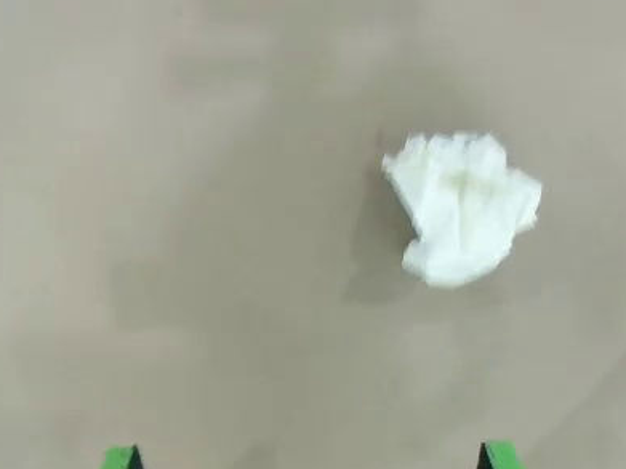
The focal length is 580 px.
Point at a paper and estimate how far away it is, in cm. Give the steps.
Position in the image: (466, 202)
Opposite edges: (453, 134), (481, 276)
Span in pixels = sqrt((481 - 453)**2 + (276 - 134)**2) = 145 px
Physical span ~ 5.0 cm
Distance from the camera = focal length * physical span / span in pixels = 580 * 5.0 / 145 = 20.0 cm
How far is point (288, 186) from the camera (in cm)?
21.2
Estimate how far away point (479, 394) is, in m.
0.26
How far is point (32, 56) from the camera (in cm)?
17.8
